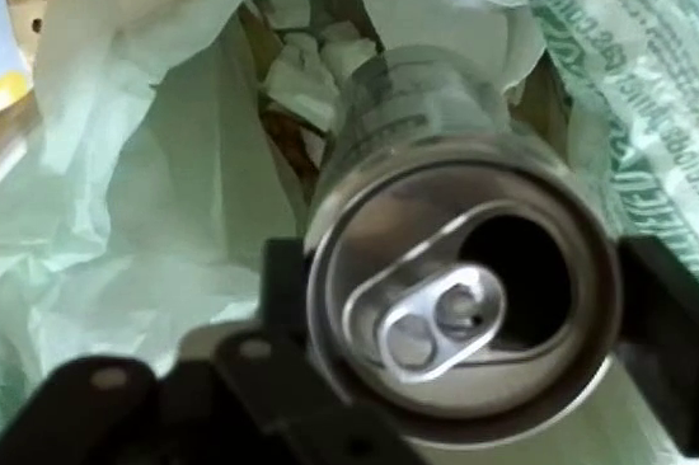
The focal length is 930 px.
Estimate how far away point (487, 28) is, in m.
0.303
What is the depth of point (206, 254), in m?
0.313
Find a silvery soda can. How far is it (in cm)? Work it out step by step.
Position in the image: (463, 281)
Edge pixels: (313, 219), (621, 286)
Span in the image = sqrt((621 - 313)^2 + (286 - 219)^2) = 315 px
True span ≈ 5.3 cm
Distance from the camera = focal length * true span / span in the image = 930 * 5.3 / 315 = 15.6 cm
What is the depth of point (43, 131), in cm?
21.2
